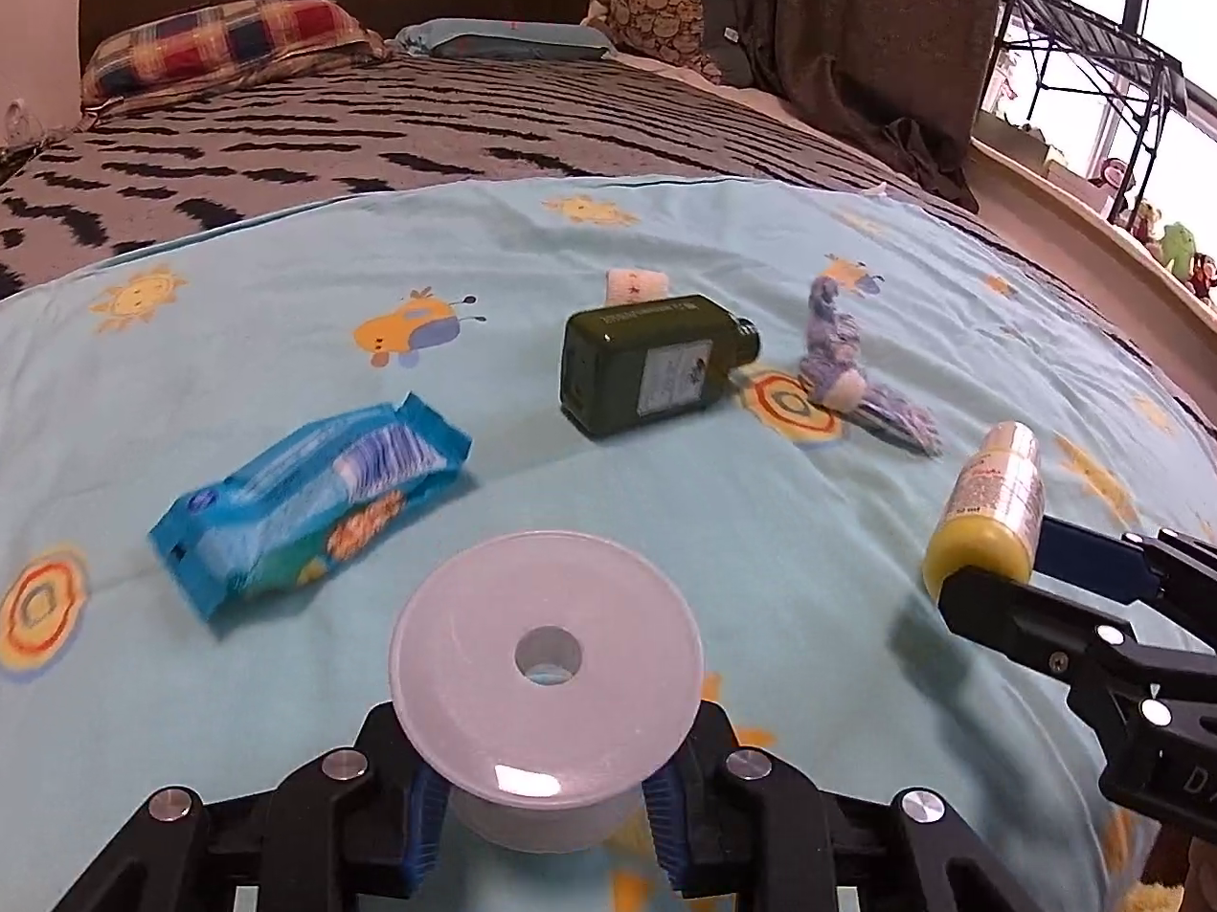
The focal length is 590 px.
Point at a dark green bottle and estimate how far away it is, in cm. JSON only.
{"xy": [648, 363], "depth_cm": 19.5}
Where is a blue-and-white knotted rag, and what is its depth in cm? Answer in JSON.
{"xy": [840, 367], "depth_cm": 22.5}
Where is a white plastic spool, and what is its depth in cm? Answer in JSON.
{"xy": [545, 650], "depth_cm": 9.3}
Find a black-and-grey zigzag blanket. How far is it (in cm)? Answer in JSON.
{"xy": [451, 129], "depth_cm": 53.0}
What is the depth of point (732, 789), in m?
0.07
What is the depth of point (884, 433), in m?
0.22
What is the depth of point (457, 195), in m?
0.36
